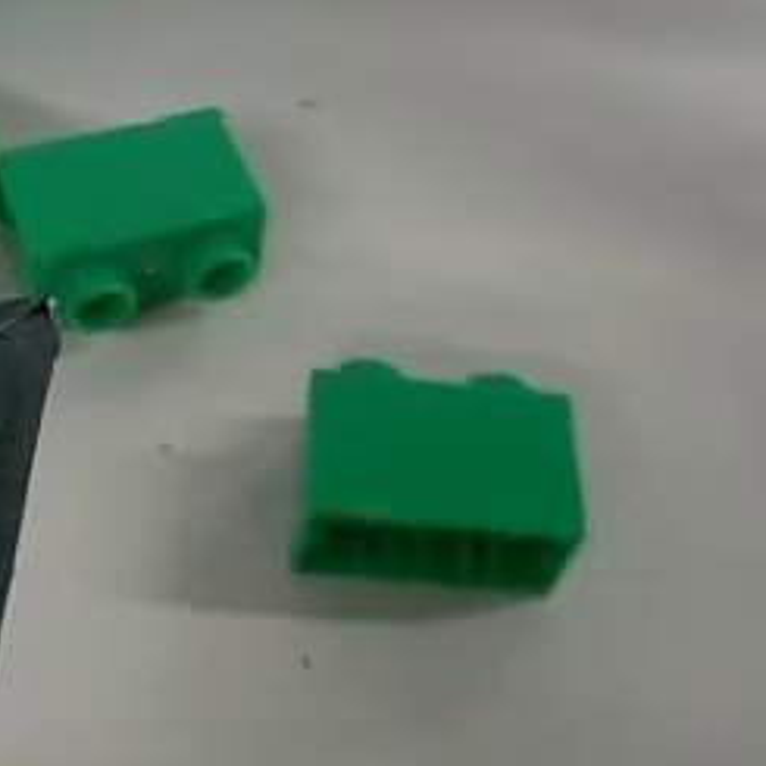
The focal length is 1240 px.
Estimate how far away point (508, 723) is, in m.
0.130
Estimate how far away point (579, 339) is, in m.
0.163
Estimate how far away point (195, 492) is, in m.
0.143
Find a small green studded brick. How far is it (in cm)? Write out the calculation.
Pixel: (136, 220)
Edges: (14, 251), (257, 190)
Apparent size = √((257 − 14)² + (251 − 190)²) = 251 px
True size ≈ 3.0 cm
Distance from the camera = focal length × true size / apparent size = 1240 × 3.0 / 251 = 14.8 cm
